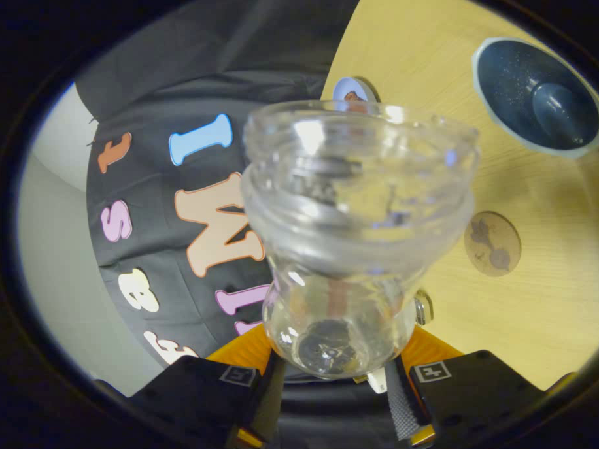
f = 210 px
The actual distance between the surface at (466,315) and the surface at (229,221) is close to 0.77m.
Checking the surface at (424,295) against the surface at (253,251), the farther from the camera turns out to be the surface at (253,251).
Measured from the camera, the surface at (169,209) is 0.77m away.
